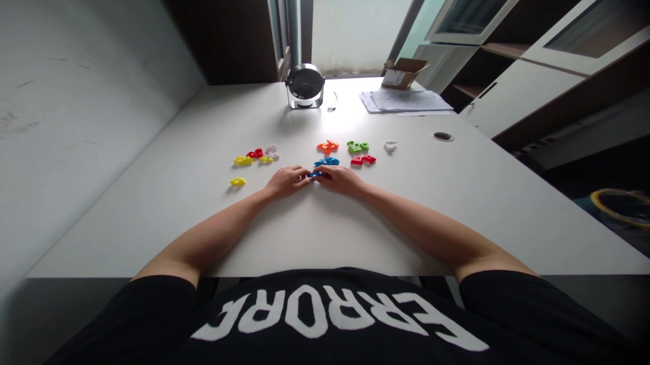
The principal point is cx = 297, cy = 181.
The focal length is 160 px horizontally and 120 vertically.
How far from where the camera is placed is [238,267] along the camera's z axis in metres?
0.309

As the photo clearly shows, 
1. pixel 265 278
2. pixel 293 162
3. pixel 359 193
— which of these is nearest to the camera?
pixel 265 278

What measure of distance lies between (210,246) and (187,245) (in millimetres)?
38

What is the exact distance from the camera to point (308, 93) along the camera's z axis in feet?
2.102

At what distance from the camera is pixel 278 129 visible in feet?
2.023

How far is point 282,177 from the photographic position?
0.387 m

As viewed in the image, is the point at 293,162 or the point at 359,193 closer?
the point at 359,193

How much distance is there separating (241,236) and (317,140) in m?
0.448

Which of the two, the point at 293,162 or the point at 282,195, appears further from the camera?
the point at 293,162

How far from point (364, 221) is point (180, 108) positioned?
97.5 cm

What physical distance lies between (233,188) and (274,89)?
0.700 metres

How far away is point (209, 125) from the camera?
0.710 m

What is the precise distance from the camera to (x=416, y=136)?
541 millimetres

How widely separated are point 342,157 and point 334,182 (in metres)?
0.161

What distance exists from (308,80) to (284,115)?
0.183m

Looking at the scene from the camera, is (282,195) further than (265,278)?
Yes

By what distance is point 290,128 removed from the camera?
616 millimetres

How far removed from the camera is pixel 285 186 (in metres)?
0.382

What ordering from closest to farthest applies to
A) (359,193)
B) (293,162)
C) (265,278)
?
(265,278)
(359,193)
(293,162)

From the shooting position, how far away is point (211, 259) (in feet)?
0.972

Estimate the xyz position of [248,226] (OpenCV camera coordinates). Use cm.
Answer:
(-10.7, 13.1, 34.9)

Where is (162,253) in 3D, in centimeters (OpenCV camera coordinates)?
(-23.3, 16.7, 27.5)

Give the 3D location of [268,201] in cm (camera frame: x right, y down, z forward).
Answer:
(-6.8, 6.3, 37.5)
